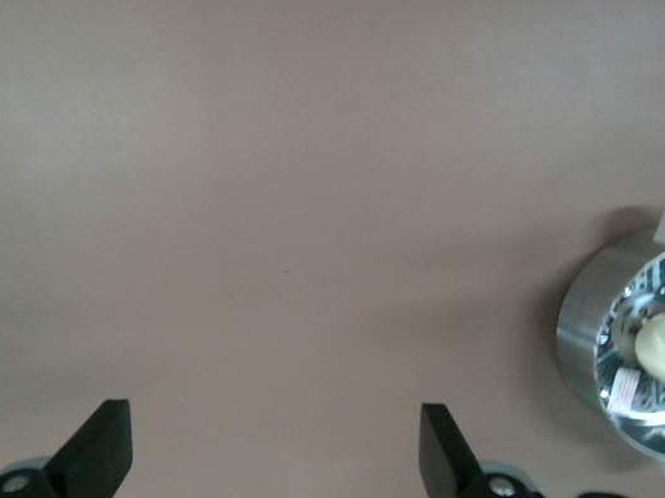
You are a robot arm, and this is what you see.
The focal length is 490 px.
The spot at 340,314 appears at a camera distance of 558 mm.
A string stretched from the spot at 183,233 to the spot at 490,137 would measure 348 mm.
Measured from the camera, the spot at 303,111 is 516 mm away.
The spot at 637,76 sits 535 mm from the camera.
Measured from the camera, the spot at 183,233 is 528 mm away.
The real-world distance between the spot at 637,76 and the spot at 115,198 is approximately 578 mm.
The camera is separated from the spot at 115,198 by 517 mm.
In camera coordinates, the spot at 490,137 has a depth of 535 mm.
